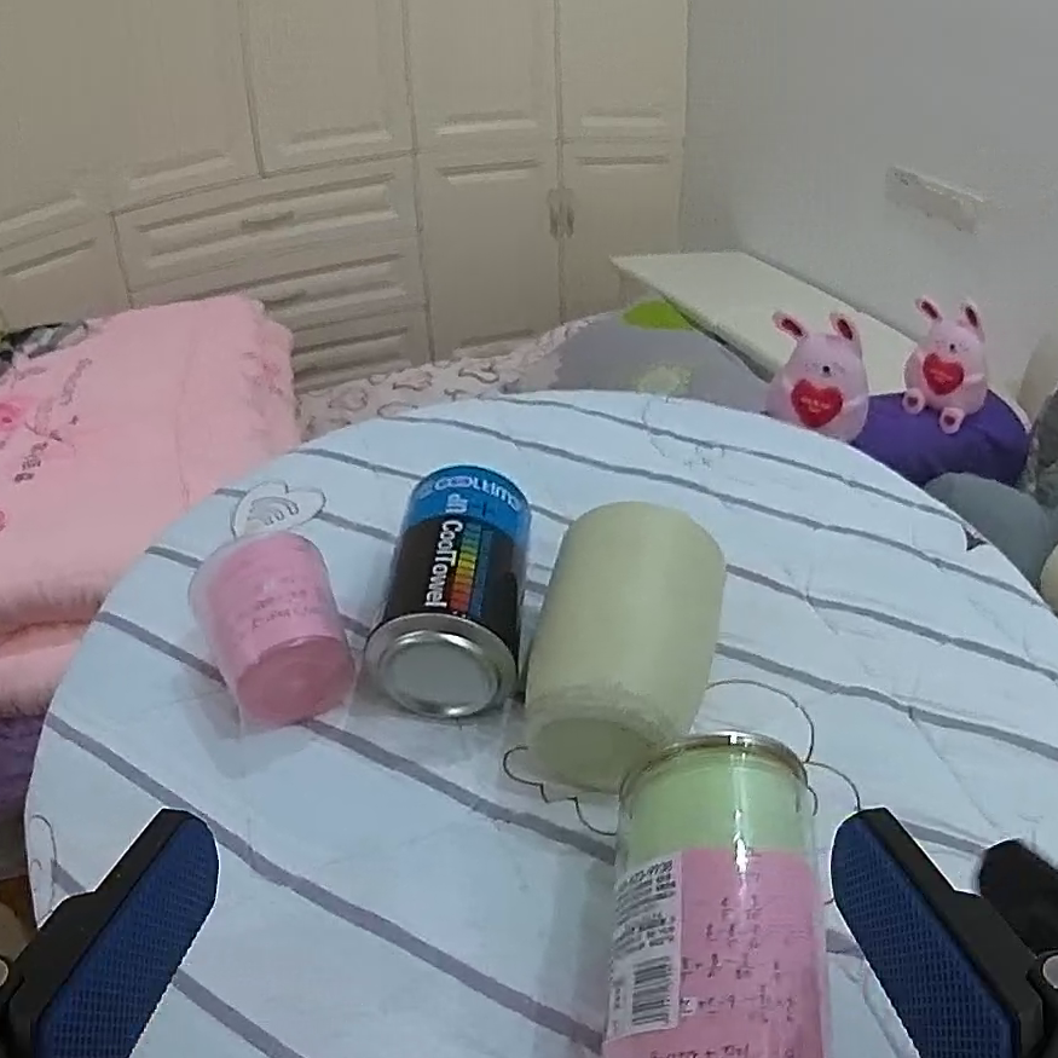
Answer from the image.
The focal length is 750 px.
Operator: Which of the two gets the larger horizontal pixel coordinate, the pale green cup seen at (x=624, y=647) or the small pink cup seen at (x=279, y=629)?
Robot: the pale green cup
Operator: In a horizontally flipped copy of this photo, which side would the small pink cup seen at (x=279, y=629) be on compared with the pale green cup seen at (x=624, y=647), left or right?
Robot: right
